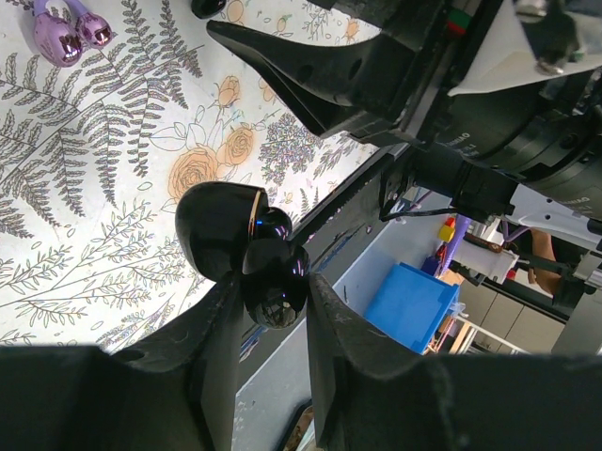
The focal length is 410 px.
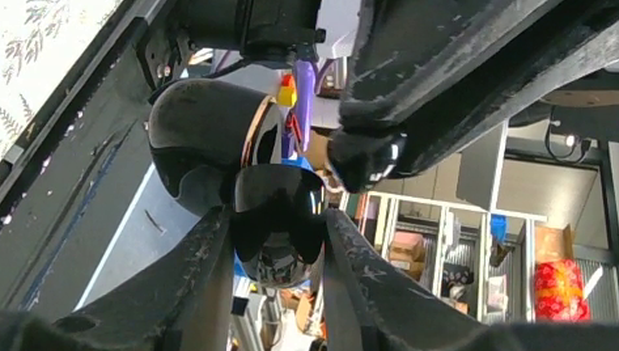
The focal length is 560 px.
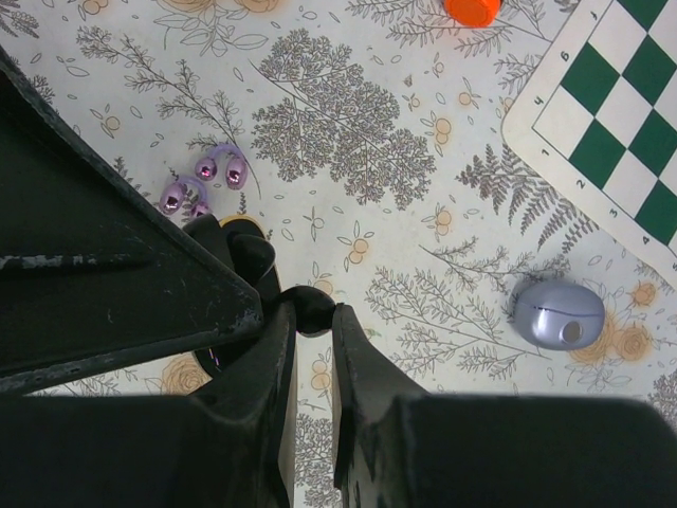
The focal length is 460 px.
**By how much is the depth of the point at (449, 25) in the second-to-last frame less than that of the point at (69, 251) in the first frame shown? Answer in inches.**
3.2 inches

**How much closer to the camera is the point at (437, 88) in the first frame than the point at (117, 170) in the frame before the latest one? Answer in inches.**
14.0 inches

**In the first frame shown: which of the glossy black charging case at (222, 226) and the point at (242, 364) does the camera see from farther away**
the point at (242, 364)

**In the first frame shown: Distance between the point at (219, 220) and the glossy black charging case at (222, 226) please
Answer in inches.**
0.1 inches

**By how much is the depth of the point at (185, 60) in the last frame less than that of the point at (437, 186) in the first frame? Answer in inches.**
11.6 inches

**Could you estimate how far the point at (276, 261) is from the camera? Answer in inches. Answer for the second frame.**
5.1 inches

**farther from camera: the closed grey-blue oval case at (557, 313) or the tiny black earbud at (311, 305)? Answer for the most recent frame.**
the closed grey-blue oval case

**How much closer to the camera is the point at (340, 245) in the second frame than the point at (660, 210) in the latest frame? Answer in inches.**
9.6 inches

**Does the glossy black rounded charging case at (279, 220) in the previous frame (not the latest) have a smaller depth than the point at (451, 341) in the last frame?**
yes

